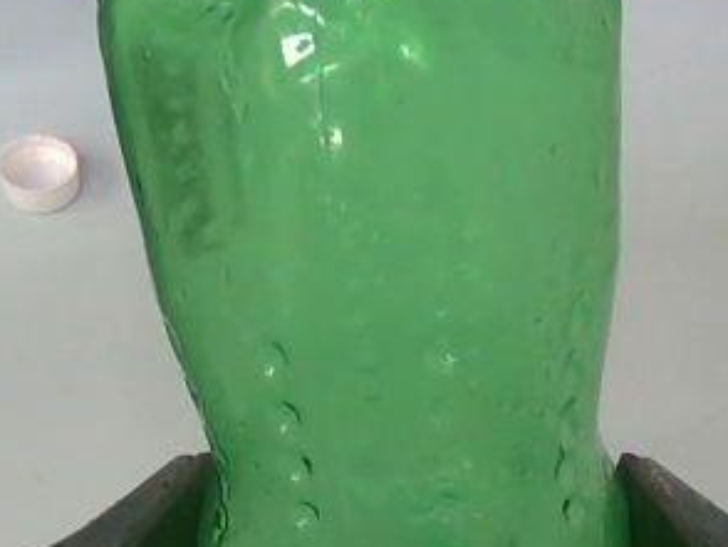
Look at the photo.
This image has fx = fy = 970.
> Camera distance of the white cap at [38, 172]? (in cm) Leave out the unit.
41.1
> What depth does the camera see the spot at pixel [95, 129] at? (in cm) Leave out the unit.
43.7
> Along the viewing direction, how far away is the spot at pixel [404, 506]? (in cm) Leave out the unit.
11.1
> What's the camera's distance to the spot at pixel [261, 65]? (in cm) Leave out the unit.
10.0
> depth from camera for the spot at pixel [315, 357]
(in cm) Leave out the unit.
10.8
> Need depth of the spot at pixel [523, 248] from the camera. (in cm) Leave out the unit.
10.7
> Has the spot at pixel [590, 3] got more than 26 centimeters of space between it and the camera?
no
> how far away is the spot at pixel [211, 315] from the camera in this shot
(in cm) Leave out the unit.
11.1
